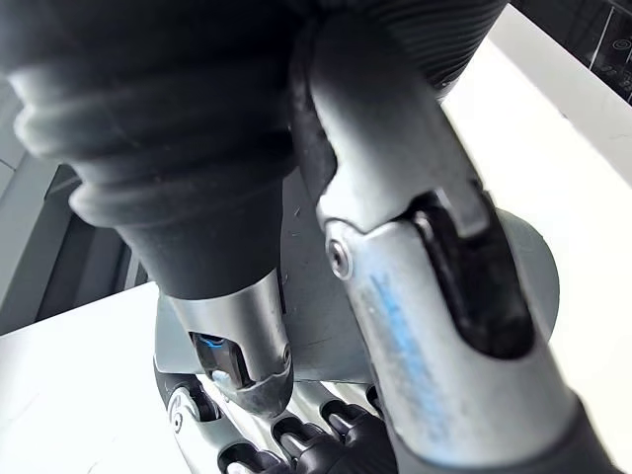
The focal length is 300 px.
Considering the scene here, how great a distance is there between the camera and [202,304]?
0.06 metres

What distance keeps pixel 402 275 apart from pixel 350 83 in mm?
29

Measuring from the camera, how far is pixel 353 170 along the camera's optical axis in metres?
0.05

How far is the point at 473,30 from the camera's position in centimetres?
6.3

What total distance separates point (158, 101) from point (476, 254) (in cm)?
4.8

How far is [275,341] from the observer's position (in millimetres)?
71

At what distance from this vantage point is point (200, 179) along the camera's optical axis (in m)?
0.05

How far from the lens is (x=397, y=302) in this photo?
0.05 m

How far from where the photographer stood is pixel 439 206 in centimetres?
4.2

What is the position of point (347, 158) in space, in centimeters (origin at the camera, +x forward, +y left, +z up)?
(4.6, -0.6, 1.4)

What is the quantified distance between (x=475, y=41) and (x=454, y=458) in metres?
0.09

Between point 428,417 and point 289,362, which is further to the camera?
point 289,362

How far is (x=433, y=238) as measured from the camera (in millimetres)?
42

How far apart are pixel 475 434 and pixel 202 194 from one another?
54 millimetres

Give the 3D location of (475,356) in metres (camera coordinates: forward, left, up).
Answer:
(0.043, -0.024, -0.016)

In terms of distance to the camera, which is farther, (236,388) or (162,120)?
(236,388)

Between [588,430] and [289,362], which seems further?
[289,362]

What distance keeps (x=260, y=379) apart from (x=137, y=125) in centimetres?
6.0

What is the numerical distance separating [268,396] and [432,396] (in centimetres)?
4.6

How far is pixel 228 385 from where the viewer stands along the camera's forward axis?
73mm

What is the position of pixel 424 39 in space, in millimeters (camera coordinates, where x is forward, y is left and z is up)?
(54, -21, 37)
